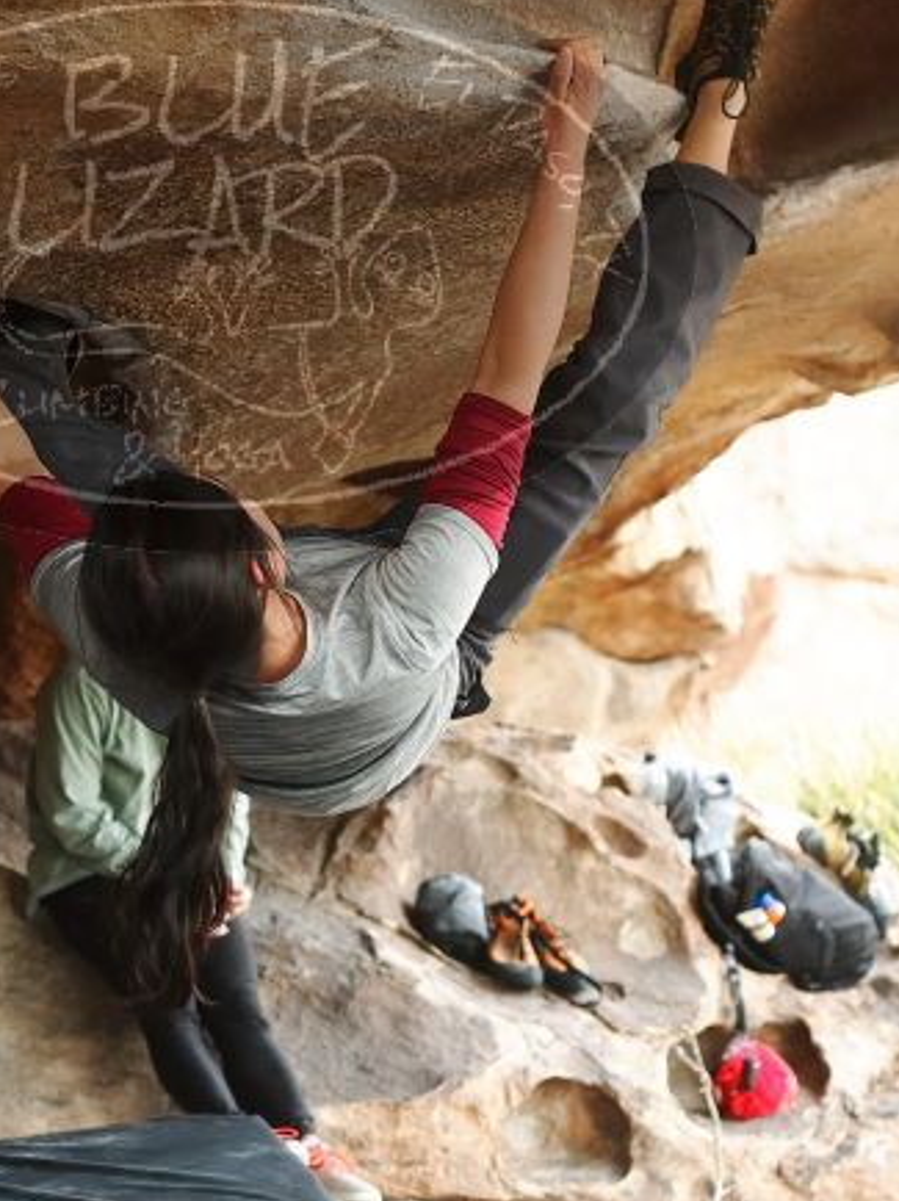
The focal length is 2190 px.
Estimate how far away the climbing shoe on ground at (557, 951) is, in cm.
495.3
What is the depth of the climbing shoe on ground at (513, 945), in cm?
496.5
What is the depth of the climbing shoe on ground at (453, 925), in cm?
502.0
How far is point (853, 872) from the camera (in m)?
5.72
